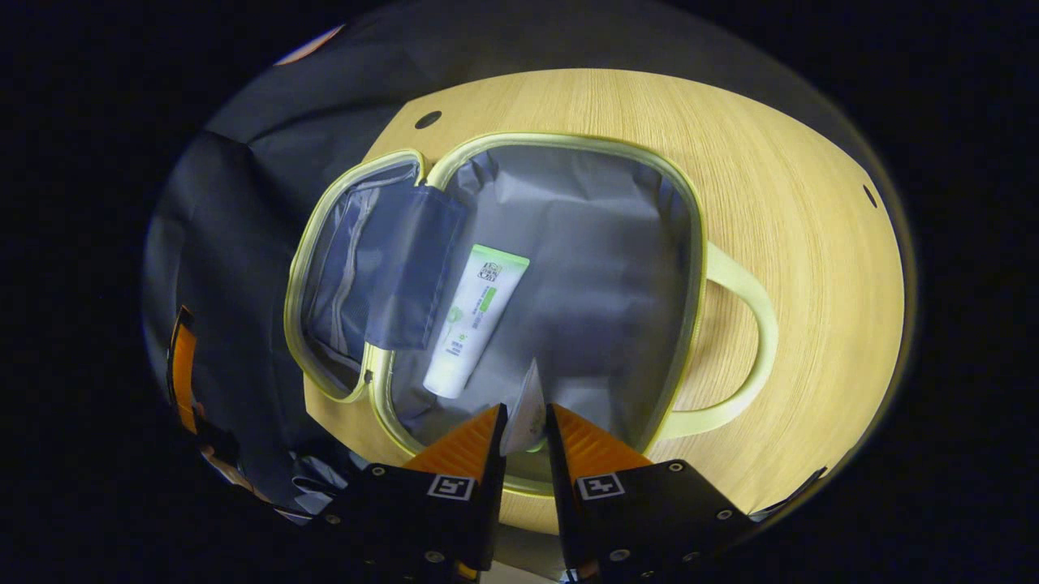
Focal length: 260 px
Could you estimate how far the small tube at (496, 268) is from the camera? About 225 millimeters
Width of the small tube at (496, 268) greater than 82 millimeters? No
